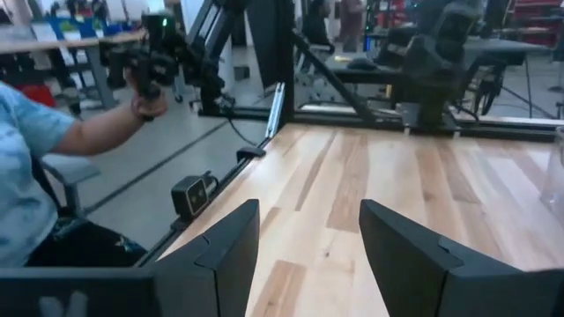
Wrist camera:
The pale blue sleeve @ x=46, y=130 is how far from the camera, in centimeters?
58.3 centimeters.

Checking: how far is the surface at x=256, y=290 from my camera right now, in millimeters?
304 millimeters.

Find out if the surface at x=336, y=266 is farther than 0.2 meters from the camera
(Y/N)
Y.

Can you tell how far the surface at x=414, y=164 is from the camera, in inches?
21.5 inches.

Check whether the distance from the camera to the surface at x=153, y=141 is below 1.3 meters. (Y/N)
N.

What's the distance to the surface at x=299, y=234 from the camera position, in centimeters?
38.0 centimeters.

